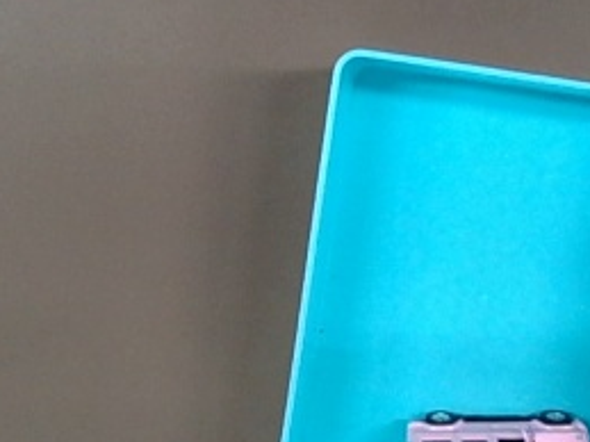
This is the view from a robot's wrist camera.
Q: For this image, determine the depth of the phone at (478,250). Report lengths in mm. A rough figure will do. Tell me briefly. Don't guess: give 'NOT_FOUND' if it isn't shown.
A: NOT_FOUND
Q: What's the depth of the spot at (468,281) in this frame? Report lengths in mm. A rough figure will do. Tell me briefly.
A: The spot at (468,281) sits about 601 millimetres away.
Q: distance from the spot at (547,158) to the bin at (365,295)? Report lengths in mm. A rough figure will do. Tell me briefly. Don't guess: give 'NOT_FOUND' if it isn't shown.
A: Looks like 155 millimetres.
